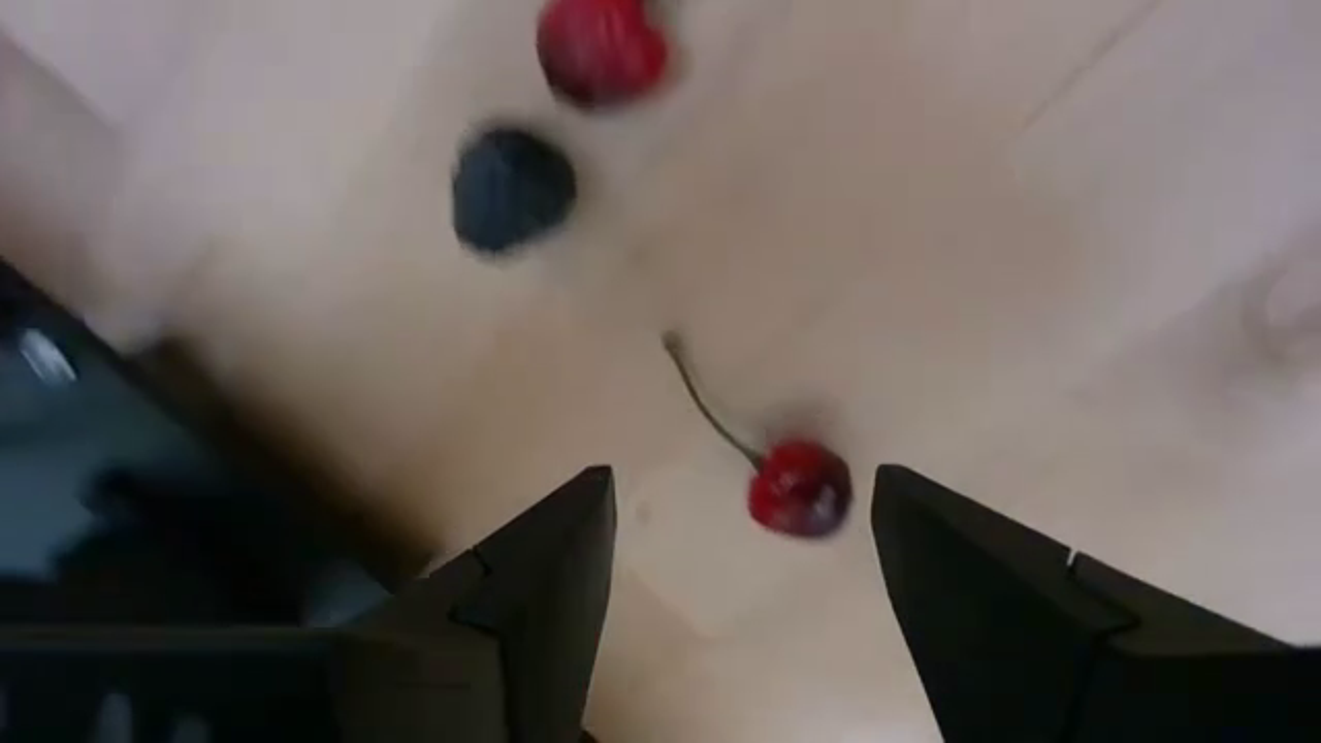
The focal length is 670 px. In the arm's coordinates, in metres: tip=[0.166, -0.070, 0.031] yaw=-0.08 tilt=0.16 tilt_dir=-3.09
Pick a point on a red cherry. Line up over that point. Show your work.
Red cherry: at (799, 492)
Where the gripper would land: (744, 384)
Error right in the picture ≈ 0.015 m
Error up in the picture ≈ -0.023 m
Picture right, in the arm's axes = (cos(yaw), sin(yaw)) = (cos(-0.08), sin(-0.08)) = (0.997, -0.080)
Picture up, in the arm's axes = (-sin(yaw), cos(yaw)) = (0.080, 0.997)
Move = error right × picture right + error up × picture up = 0.015 × (0.997, -0.080) + (-0.023) × (0.080, 0.997) = (0.013, -0.024) m
Goal = tip + move = (0.166, -0.070) + (0.013, -0.024) = (0.179, -0.094) m
Distance to move = √(0.013² + (-0.024)²) = 0.027 m
Lined up already (within 0.02 m)? 0.027 ≥ 0.02, so no
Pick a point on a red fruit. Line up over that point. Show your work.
Red fruit: at (603, 50)
Where the gripper would land: (744, 384)
Error right in the picture ≈ -0.026 m
Error up in the picture ≈ 0.069 m
Picture right, in the arm's axes = (cos(yaw), sin(yaw)) = (cos(-0.08), sin(-0.08)) = (0.997, -0.080)
Picture up, in the arm's axes = (-sin(yaw), cos(yaw)) = (0.080, 0.997)
Move = error right × picture right + error up × picture up = -0.026 × (0.997, -0.080) + 0.069 × (0.080, 0.997) = (-0.020, 0.071) m
Goal = tip + move = (0.166, -0.070) + (-0.020, 0.071) = (0.146, 0.001) m
Distance to move = √((-0.020)² + 0.071²) = 0.074 m
Lined up already (within 0.02 m)? 0.074 ≥ 0.02, so no
